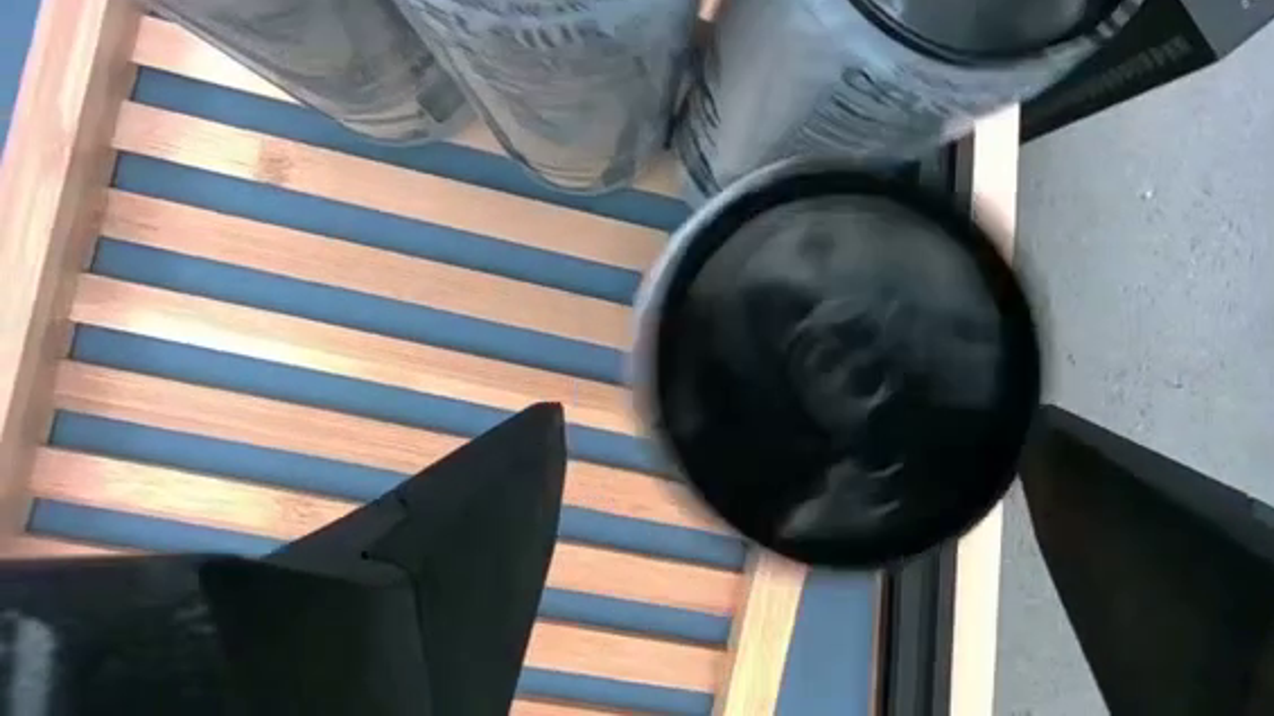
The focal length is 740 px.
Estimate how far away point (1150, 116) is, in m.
1.182
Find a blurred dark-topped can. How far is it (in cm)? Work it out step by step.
Position in the image: (836, 364)
Opposite edges: (659, 358), (1037, 400)
Apparent size = sqrt((1037 - 659)^2 + (400 - 358)^2) = 380 px
Actual size ≈ 5.0 cm
Depth = focal length * actual size / apparent size = 740 * 5.0 / 380 = 9.7 cm
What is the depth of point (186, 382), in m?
0.221
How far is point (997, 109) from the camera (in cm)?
10.7
